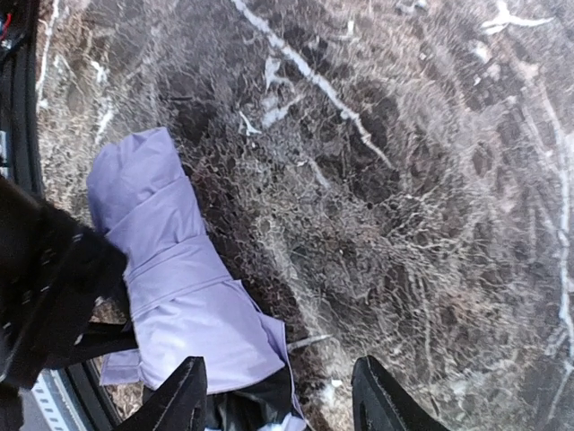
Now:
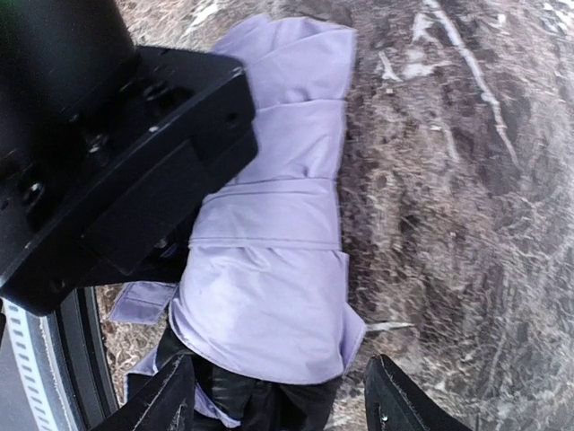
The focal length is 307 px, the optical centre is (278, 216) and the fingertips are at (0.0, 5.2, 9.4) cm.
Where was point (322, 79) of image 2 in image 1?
[156, 174]
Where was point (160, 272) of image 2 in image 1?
[120, 344]
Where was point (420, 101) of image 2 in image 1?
[282, 143]
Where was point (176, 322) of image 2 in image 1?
[144, 374]
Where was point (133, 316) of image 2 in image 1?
[118, 378]
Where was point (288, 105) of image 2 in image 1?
[141, 204]
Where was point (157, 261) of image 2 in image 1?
[117, 336]
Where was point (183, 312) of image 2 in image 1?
[144, 366]
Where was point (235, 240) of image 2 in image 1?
[150, 304]
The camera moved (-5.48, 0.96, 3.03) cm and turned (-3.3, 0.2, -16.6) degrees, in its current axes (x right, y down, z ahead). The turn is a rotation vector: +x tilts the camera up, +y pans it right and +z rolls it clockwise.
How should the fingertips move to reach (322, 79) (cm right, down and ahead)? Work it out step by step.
Match in image 1: (156, 174)
Lens distortion: large, but it mostly cancels out here
Without the rotation = (156, 174) rotated by (3.3, -0.2, 16.6) degrees = (173, 122)
Disparity in x = 173 - 322 = -149 px
Pixels from centre = 173 - 278 = -105 px
Depth = (focal length * move right - pixels from centre * move ahead) / disparity = (307 * (-5.48) - (-105) * 3.03) / (-149) = (-1682.36 - (-318.15)) / (-149) = -1364.21 / (-149) = 9.2 cm
Right of the camera: about 1.4 cm
Down from the camera: about -4.4 cm
From the fingertips = (right, down, depth) - fingertips = (1.4, -4.4, 9.2) - (0.0, 5.2, 9.4) = (1.4, -9.6, -0.2) cm
Between the fingers? no
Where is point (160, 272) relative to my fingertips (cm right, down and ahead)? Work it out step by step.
Match in image 1: (120, 344)
Lens distortion: too large to triangulate
Depth by eye: about 11.8 cm
Right of the camera: about -4.8 cm
Down from the camera: about 2.3 cm
From the fingertips = (right, down, depth) - fingertips = (-4.8, 2.3, 11.8) - (0.0, 5.2, 9.4) = (-4.8, -2.9, 2.4) cm
Between the fingers? no
